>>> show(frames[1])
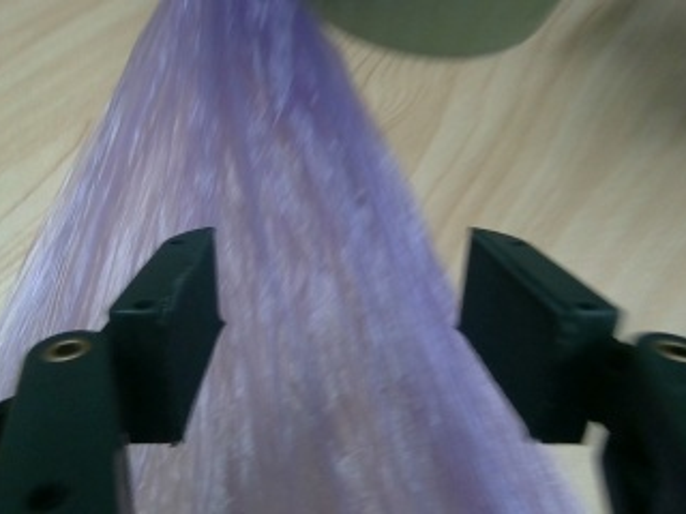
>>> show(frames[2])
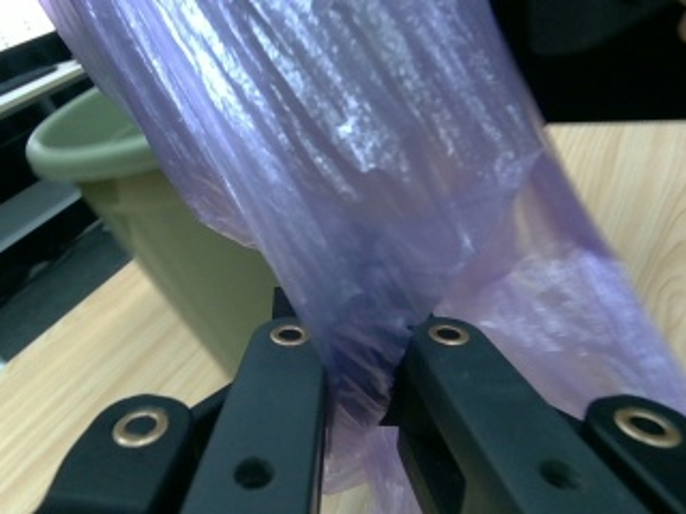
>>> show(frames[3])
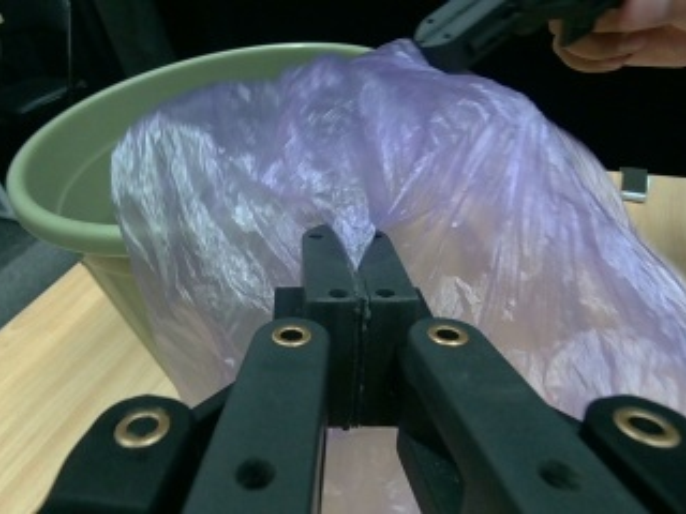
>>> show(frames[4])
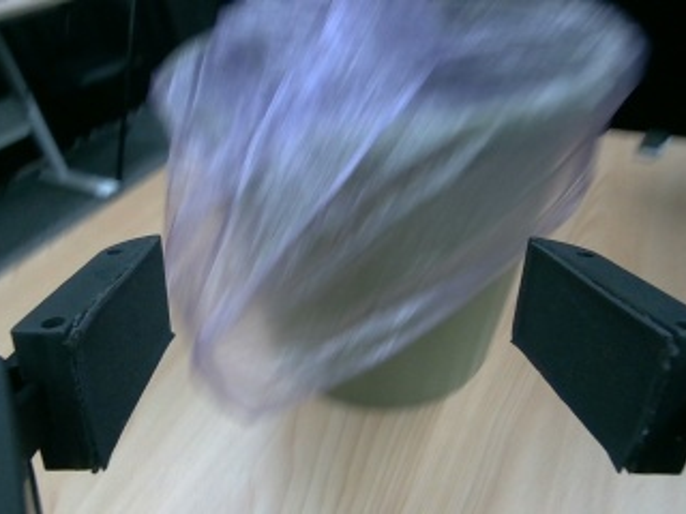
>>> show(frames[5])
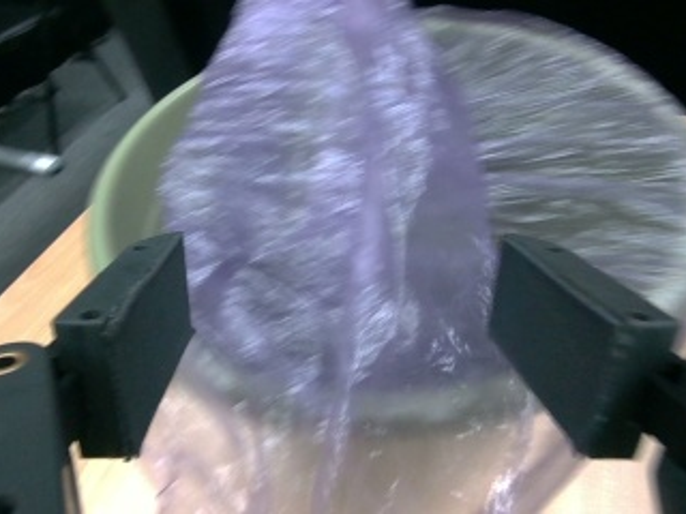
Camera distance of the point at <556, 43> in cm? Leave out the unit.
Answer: 23.0
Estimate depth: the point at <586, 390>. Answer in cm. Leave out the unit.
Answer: 7.8
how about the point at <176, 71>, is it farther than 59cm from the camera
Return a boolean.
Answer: true
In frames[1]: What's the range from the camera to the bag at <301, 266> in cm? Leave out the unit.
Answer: 17.8
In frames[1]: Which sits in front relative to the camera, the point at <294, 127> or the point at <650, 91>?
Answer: point at <294, 127>
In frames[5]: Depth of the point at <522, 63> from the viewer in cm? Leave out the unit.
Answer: 23.3
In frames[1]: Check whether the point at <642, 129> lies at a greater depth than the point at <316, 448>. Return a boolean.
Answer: true
